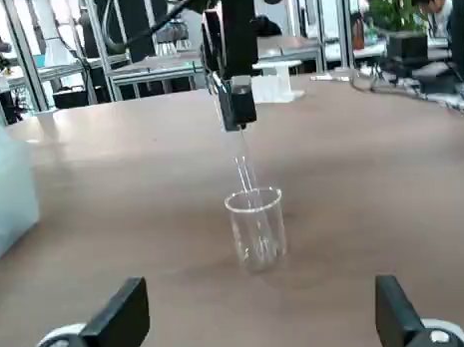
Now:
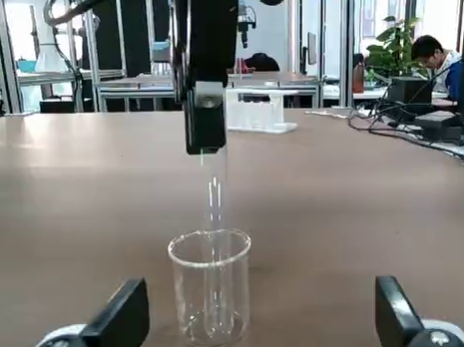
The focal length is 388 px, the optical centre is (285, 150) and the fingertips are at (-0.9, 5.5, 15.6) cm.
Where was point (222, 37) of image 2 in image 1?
[247, 42]
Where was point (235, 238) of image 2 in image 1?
[268, 193]
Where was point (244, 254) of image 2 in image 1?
[278, 202]
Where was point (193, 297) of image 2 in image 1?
[244, 237]
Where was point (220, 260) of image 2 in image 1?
[261, 207]
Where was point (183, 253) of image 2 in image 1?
[233, 207]
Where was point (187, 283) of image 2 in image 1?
[241, 226]
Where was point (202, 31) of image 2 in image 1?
[232, 40]
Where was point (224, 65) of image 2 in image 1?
[250, 62]
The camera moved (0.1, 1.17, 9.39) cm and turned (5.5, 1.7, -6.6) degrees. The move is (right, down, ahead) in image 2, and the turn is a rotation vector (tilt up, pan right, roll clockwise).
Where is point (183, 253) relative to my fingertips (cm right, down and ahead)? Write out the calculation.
Same point in image 1: (233, 207)
Lens distortion: small
Without the rotation = (233, 207) rotated by (-5.5, -1.7, 6.6) degrees = (212, 239)
Shift in x = 212 − 183 = 29 px
Pixels from centre = 212 − 285 = -73 px
Depth = (focal length × move right − pixels from centre × move ahead) ÷ shift = (388 × 0.1 − (-73) × 9.39) ÷ 29 = (38.8 − (-685.47)) ÷ 29 = 724.27 ÷ 29 = 25.0 cm
Right of the camera = (x − centre x) × depth ÷ focal length = (183 − 285) × 25.0 ÷ 388 = -6.6 cm
Down from the camera = (y − centre y) × depth ÷ focal length = (253 − 150) × 25.0 ÷ 388 = 6.6 cm
Offset = (right, down, depth) − fingertips = (-6.6, 6.6, 25.0) − (-0.9, 5.5, 15.6) = (-5.7, 1.1, 9.4) cm
Between the fingers? no
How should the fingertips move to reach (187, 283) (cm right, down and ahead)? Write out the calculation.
Same point in image 1: (241, 226)
Lens distortion: small
Without the rotation = (241, 226) rotated by (-5.5, -1.7, 6.6) degrees = (217, 259)
Shift in x = 217 − 187 = 30 px
Pixels from centre = 217 − 285 = -68 px
Depth = (focal length × move right − pixels from centre × move ahead) ÷ shift = (388 × 0.1 − (-68) × 9.39) ÷ 30 = (38.8 − (-638.52)) ÷ 30 = 677.32 ÷ 30 = 22.6 cm
Right of the camera ≈ -5.8 cm
Down from the camera ≈ 7.9 cm
Offset = (right, down, depth) − fingertips = (-5.8, 7.9, 22.6) − (-0.9, 5.5, 15.6) = (-4.9, 2.4, 7.0) cm
Between the fingers? no
